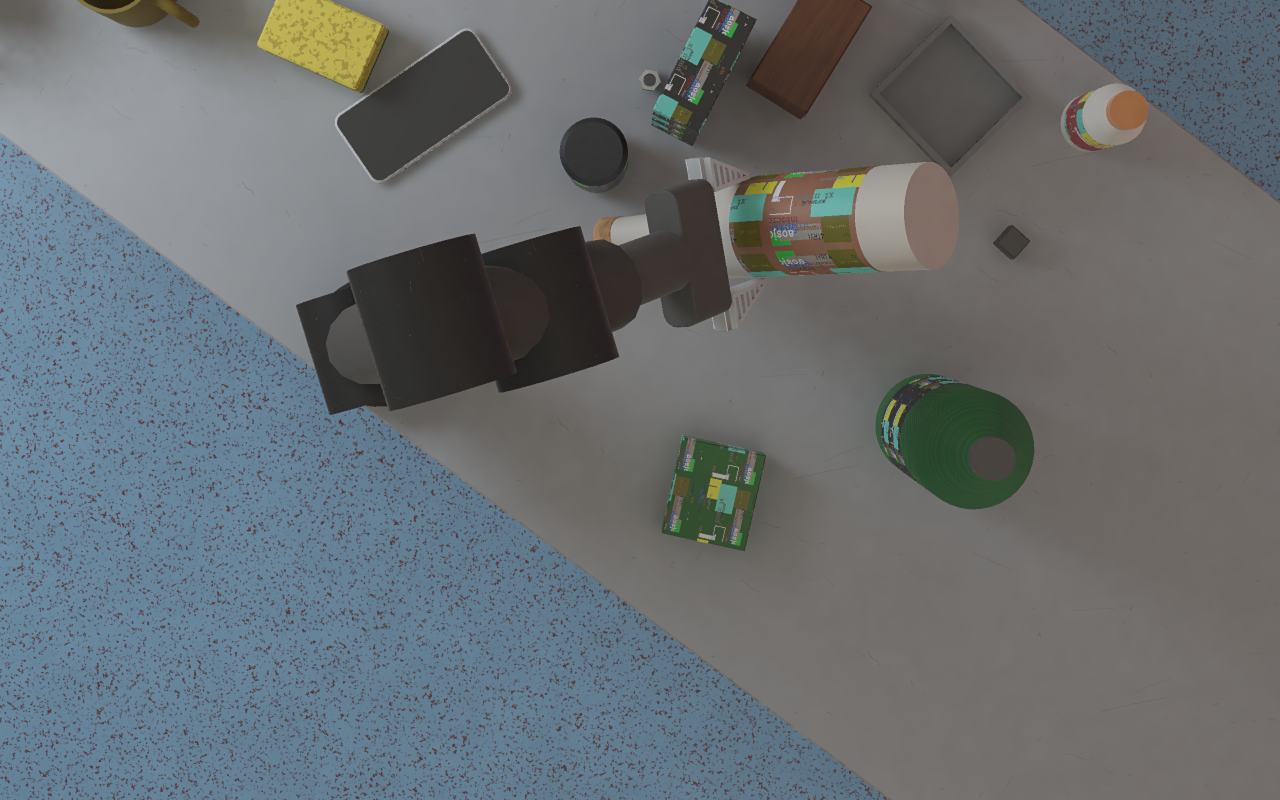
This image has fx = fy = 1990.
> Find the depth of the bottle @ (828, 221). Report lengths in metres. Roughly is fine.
~1.4 metres
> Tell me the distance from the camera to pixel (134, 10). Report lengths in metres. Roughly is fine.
~1.6 metres
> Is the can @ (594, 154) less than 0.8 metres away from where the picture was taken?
no
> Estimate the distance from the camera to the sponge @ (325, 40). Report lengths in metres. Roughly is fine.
~1.6 metres
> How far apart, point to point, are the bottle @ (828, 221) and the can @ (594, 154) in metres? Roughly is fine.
~0.2 metres
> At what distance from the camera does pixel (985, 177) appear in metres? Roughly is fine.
~1.7 metres
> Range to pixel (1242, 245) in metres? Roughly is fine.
~1.7 metres
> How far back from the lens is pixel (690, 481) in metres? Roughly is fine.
~1.7 metres
